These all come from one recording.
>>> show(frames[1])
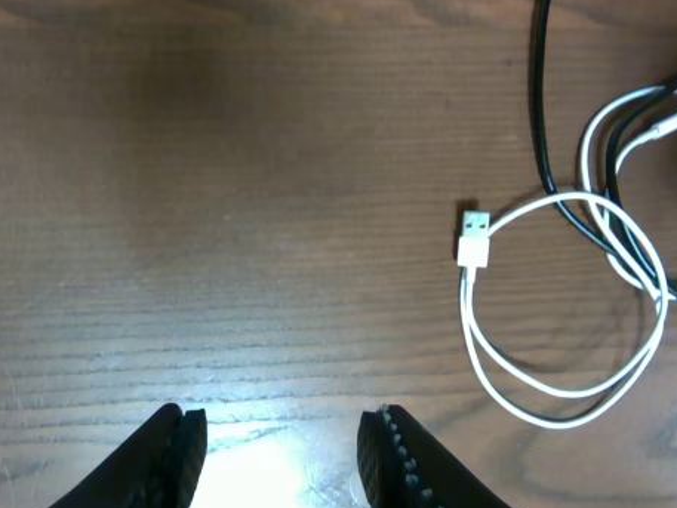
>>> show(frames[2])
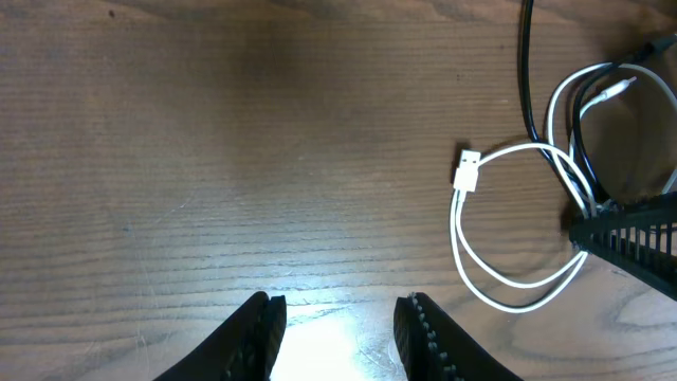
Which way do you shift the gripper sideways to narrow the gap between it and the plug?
right
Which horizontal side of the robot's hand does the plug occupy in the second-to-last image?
right
